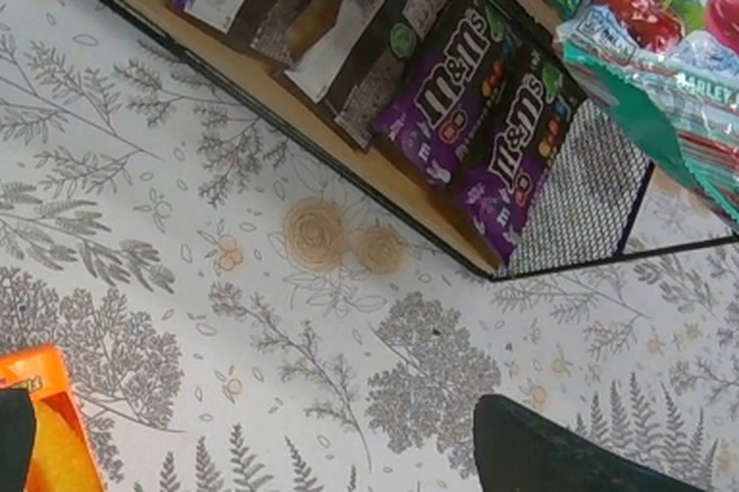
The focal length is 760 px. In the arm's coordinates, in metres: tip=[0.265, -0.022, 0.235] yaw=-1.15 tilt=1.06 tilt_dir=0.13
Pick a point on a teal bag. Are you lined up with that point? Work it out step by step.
Teal bag: pixel (726, 33)
Where the gripper would land if lowered straight down: (63, 405)
Gap right in the picture ≈ 0.182 m
Gap up in the picture ≈ 0.126 m
Picture right, in the arm's axes = (cos(yaw), sin(yaw)) = (cos(-1.15), sin(-1.15)) = (0.408, -0.913)
Picture up, in the arm's axes = (-sin(yaw), cos(yaw)) = (0.913, 0.408)
Move = gap right × picture right + gap up × picture up = 0.182 × (0.408, -0.913) + 0.126 × (0.913, 0.408) = (0.189, -0.115) m
Target = tip + move = (0.265, -0.022) + (0.189, -0.115) = (0.454, -0.137) m
Length of the move = √(0.189² + (-0.115)²) = 0.221 m
Lined up (within 0.02 m)? 0.221 ≥ 0.02, so no
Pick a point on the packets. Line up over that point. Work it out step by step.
Packets: pixel (399, 33)
Where the gripper would land if lowered straight down: (63, 405)
Gap right in the picture ≈ 0.168 m
Gap up in the picture ≈ 0.194 m
Picture right, in the arm's axes = (cos(yaw), sin(yaw)) = (cos(-1.15), sin(-1.15)) = (0.408, -0.913)
Picture up, in the arm's axes = (-sin(yaw), cos(yaw)) = (0.913, 0.408)
Move = gap right × picture right + gap up × picture up = 0.168 × (0.408, -0.913) + 0.194 × (0.913, 0.408) = (0.246, -0.074) m
Target = tip + move = (0.265, -0.022) + (0.246, -0.074) = (0.511, -0.096) m
Length of the move = √(0.246² + (-0.074)²) = 0.257 m
Lined up before moving (within 0.02 m)? 0.257 ≥ 0.02, so no
